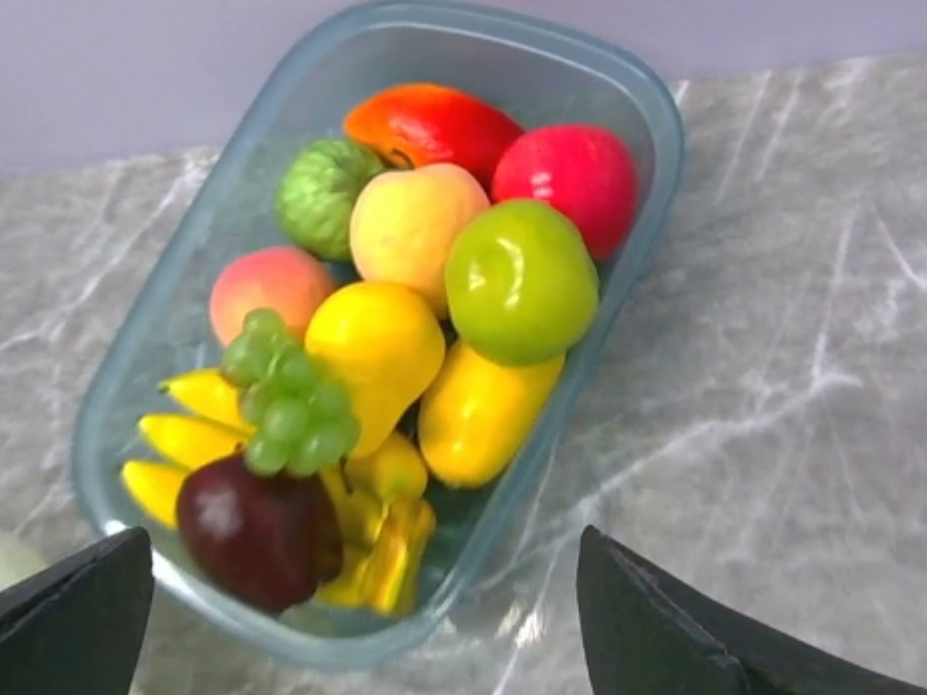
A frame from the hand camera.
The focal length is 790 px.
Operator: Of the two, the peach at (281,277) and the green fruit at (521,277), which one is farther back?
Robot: peach
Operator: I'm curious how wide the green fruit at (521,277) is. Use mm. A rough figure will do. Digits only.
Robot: 67
